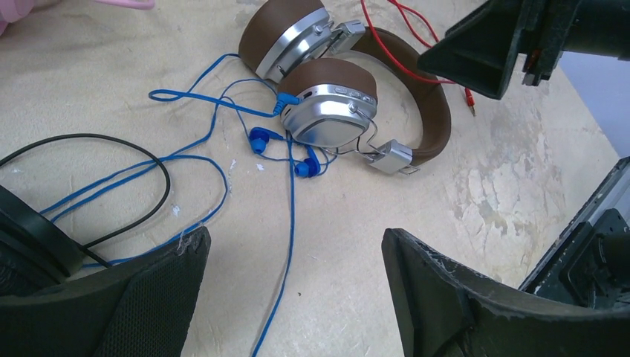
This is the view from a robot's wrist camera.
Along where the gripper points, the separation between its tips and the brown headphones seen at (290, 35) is 16 cm.
